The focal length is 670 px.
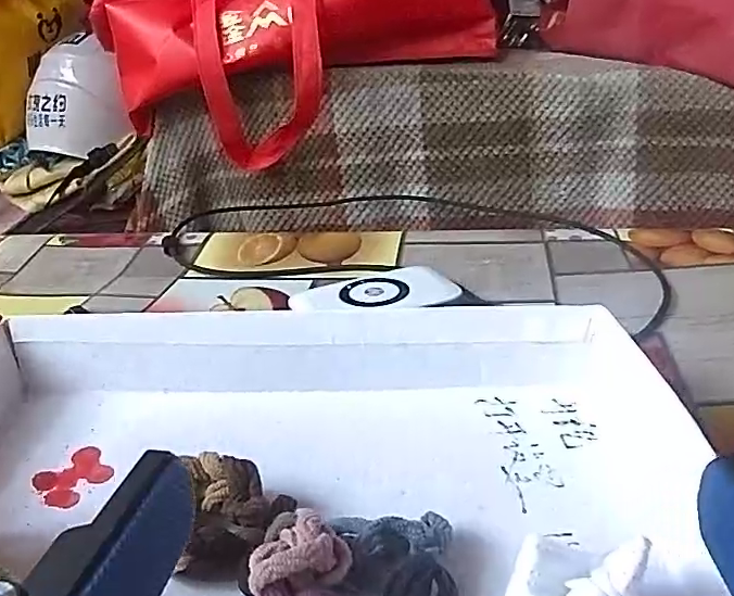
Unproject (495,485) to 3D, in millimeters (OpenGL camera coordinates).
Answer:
(47, -71, -241)

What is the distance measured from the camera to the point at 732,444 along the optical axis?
0.251 metres

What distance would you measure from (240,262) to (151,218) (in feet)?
0.803

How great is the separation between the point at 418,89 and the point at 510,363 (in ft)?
1.164

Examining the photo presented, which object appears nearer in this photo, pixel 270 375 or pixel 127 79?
pixel 270 375

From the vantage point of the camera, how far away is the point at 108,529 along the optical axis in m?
0.090

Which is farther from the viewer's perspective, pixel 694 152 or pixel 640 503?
pixel 694 152

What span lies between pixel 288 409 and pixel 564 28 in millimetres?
494

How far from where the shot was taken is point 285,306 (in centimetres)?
41.7

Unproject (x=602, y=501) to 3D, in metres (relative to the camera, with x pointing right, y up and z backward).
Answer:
(0.084, -0.075, -0.226)

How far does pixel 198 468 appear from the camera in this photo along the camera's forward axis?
227mm

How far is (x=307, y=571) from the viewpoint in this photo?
0.170 meters

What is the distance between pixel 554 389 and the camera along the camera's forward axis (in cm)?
29.5

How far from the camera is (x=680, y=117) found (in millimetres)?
510

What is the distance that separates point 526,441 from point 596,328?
0.060 metres

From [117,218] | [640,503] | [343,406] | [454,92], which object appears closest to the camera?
[640,503]

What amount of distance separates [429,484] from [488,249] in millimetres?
256

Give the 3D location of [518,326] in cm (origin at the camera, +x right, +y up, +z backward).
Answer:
(6.7, -1.3, -29.3)

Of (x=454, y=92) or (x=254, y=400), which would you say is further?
(x=454, y=92)

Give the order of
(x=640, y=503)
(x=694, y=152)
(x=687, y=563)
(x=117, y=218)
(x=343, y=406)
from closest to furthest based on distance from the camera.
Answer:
(x=687, y=563) → (x=640, y=503) → (x=343, y=406) → (x=694, y=152) → (x=117, y=218)

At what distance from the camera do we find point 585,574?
0.505ft

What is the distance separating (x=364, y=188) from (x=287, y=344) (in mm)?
346

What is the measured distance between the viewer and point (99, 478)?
253 millimetres
